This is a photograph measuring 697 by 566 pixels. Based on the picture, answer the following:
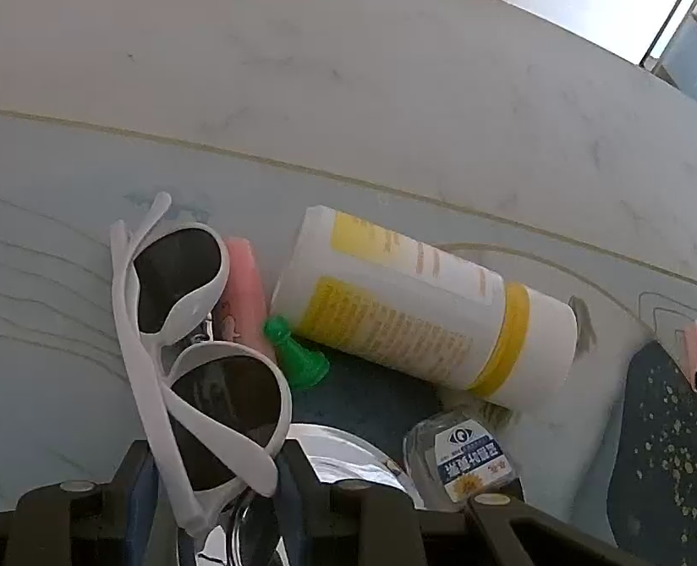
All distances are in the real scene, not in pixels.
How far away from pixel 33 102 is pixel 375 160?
0.166 meters

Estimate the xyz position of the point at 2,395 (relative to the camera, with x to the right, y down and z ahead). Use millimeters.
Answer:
(-108, 36, 175)

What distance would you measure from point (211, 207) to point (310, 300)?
0.258ft

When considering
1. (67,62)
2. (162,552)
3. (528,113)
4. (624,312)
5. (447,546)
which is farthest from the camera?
(528,113)

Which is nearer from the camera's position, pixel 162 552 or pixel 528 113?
pixel 162 552

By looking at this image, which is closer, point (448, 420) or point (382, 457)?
point (382, 457)

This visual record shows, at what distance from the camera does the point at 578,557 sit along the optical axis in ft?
0.261

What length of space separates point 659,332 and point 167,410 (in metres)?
0.273

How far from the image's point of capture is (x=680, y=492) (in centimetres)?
25.3

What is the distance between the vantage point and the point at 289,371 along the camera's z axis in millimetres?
205

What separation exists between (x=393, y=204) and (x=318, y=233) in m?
0.099

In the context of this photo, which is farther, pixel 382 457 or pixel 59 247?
pixel 59 247

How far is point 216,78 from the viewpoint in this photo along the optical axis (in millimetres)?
309

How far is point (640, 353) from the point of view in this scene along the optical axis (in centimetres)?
29.7

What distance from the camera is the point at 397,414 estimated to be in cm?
22.4

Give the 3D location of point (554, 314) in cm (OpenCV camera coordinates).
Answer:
(7.5, 1.1, 22.0)

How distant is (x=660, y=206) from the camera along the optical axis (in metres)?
0.398

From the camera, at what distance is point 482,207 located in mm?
317

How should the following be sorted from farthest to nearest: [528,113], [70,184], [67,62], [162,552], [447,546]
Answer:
[528,113] > [67,62] > [70,184] > [162,552] > [447,546]

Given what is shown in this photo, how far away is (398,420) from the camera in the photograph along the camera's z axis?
22.3 cm

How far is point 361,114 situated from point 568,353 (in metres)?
0.176

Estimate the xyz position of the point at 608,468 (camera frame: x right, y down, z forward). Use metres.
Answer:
(0.114, 0.076, 0.246)

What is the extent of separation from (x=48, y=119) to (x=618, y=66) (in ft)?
1.627
